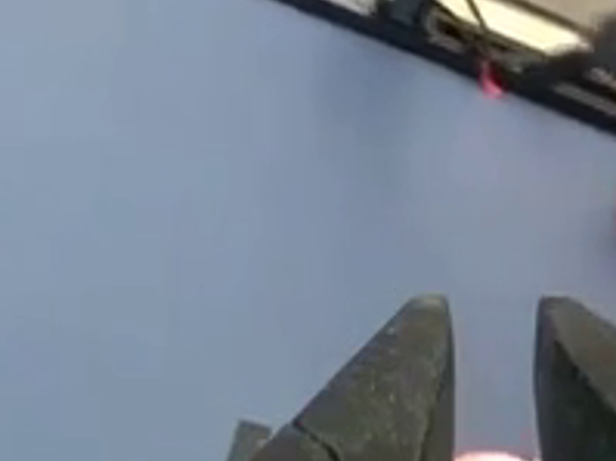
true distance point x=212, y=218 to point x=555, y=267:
10.6 inches
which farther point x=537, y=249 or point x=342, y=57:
Point x=342, y=57
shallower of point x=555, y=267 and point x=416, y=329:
Point x=416, y=329
